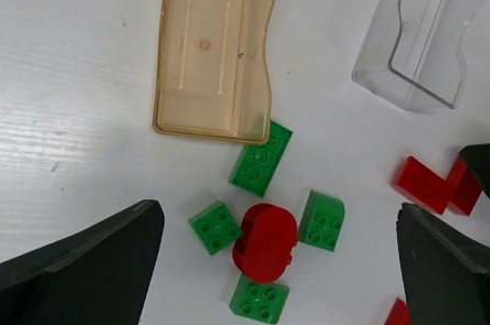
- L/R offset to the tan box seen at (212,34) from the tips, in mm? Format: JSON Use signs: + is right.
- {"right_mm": -59}
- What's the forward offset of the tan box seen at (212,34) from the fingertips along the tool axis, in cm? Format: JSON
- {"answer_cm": 22.8}
